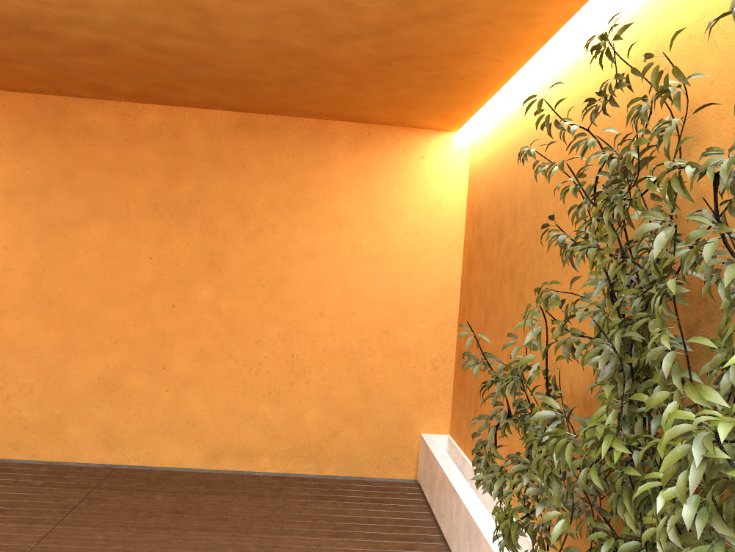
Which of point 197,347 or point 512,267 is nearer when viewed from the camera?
point 512,267

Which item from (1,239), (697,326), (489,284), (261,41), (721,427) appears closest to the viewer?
(721,427)

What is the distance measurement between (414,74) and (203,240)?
234 cm

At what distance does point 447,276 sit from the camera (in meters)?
5.59

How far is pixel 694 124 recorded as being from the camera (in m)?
2.19

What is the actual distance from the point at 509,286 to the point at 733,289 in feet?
8.48

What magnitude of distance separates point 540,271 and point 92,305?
12.1 feet

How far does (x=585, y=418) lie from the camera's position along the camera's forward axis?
2.27 m

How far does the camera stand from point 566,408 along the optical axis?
8.13ft

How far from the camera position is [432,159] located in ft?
18.3

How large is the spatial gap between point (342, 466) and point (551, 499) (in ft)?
12.5

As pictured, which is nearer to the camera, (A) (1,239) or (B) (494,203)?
(B) (494,203)

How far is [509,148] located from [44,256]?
3.80 m

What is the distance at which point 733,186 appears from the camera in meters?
1.42

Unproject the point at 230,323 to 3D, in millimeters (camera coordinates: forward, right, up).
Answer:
(5455, -1151, -400)

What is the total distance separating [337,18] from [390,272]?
8.64ft

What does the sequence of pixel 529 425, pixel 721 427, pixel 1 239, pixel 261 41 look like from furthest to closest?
pixel 1 239, pixel 261 41, pixel 529 425, pixel 721 427

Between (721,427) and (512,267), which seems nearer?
(721,427)

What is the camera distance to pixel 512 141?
171 inches

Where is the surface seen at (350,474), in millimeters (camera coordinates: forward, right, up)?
(5543, -144, -1689)

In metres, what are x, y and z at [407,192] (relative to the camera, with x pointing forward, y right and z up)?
(5.55, 0.34, 0.71)

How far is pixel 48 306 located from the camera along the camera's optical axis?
5348 mm

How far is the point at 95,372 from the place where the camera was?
17.6 ft
